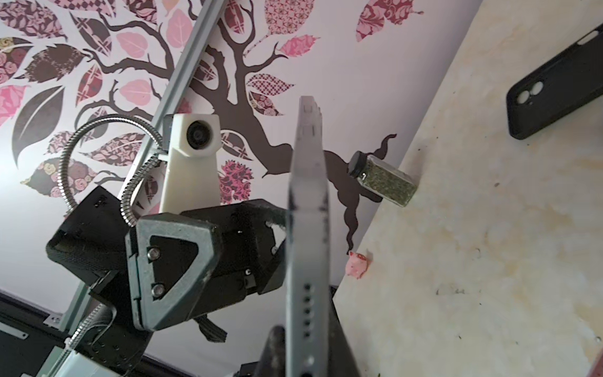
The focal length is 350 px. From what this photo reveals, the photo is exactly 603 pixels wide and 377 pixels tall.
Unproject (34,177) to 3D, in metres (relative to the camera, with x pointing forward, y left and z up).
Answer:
(0.677, 0.504, 0.022)

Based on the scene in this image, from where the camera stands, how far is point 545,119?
35.6 cm

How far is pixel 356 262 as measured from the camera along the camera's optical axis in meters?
0.615

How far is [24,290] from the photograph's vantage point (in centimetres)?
72.7

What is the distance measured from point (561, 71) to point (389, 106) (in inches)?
14.09

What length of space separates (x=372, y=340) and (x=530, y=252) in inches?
10.28

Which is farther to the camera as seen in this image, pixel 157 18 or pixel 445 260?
pixel 157 18

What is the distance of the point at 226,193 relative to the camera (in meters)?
0.720

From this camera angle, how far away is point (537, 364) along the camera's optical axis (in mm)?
289

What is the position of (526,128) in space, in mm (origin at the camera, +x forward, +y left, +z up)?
(381, -248, 63)

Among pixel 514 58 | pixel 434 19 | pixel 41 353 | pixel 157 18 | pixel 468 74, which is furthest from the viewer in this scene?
pixel 41 353

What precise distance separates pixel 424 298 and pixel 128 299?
1.071 ft

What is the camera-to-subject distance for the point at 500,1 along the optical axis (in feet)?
1.799

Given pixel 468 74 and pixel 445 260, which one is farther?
pixel 468 74

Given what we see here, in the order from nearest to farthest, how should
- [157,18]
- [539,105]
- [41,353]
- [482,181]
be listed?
1. [539,105]
2. [482,181]
3. [157,18]
4. [41,353]

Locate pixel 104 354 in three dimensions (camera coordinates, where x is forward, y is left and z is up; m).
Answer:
(0.356, 0.185, -0.143)

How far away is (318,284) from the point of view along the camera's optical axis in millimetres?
65

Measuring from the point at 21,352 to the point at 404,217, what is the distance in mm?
850

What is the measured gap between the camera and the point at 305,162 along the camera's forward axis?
0.079 meters

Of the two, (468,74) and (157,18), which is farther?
(157,18)

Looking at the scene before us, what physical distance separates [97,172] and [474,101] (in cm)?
67.5

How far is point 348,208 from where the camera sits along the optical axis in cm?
74.9
